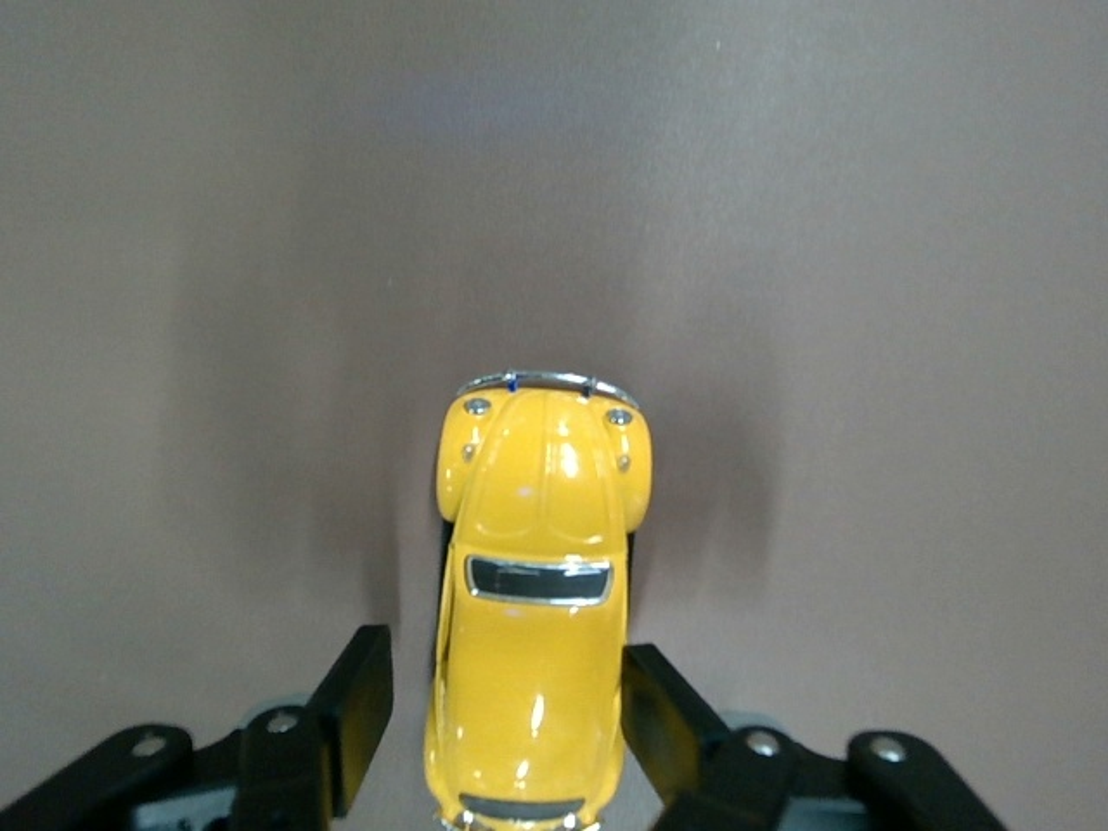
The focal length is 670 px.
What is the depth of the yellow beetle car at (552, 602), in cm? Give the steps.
Actual span ≈ 3.9 cm
Opposite edges: (441, 598), (628, 606)
Apparent span = √((628 − 441)² + (606 − 598)²) = 187 px
Depth = focal length × actual span ÷ apparent span = 670 × 3.9 ÷ 187 = 14.0 cm
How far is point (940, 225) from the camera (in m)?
0.150
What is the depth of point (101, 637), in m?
0.156
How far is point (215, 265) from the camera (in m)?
0.151
